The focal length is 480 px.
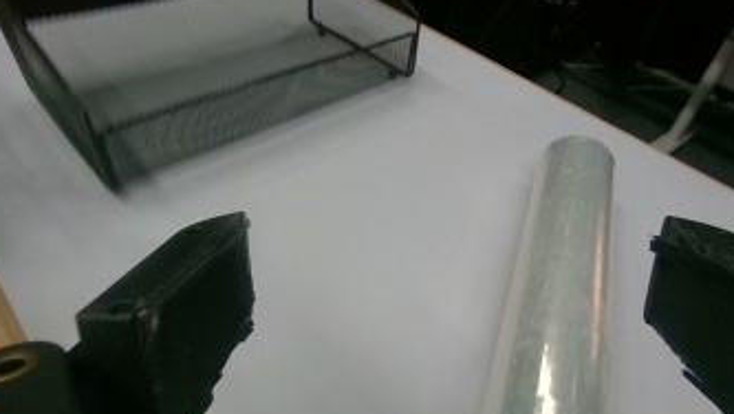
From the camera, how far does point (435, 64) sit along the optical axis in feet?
1.806

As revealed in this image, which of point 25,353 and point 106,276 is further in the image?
point 106,276

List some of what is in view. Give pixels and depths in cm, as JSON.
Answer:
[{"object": "roll", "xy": [545, 340], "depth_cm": 23.0}]

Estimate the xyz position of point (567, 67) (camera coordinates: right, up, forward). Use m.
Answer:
(0.837, 0.584, 1.951)

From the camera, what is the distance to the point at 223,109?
37.5 cm

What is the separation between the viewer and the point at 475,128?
18.13 inches

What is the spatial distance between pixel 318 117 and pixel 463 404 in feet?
0.946

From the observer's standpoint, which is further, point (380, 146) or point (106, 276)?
point (380, 146)

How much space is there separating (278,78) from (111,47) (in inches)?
9.01

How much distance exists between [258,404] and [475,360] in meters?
0.125

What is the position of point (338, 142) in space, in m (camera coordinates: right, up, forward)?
(-0.024, 0.057, 0.427)

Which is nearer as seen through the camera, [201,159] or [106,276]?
[106,276]

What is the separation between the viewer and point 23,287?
0.974 ft

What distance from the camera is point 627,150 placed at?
456mm

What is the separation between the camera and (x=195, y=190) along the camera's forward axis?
36.9 cm

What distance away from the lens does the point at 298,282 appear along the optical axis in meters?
0.313

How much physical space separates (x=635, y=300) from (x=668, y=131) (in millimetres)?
1591

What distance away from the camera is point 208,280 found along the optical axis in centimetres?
7.6
